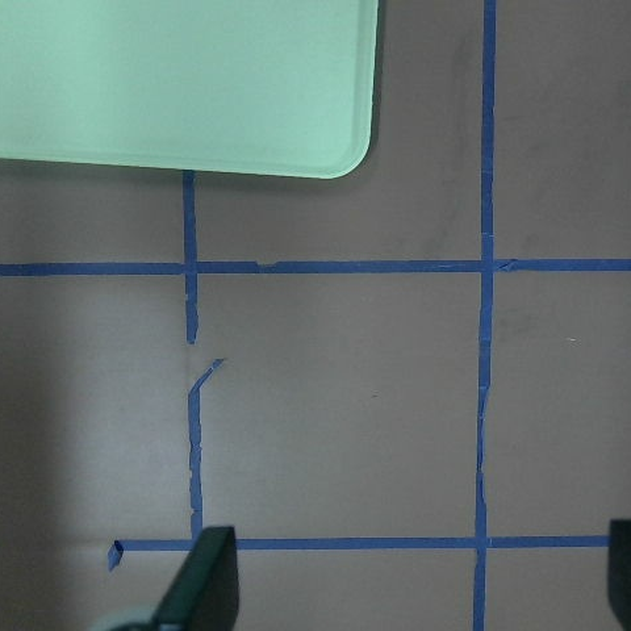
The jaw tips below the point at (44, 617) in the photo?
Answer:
no
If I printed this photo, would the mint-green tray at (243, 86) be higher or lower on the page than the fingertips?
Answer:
higher
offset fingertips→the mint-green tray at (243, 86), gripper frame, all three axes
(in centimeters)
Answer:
11.5 centimetres to the left, 20.3 centimetres up and 33.5 centimetres forward
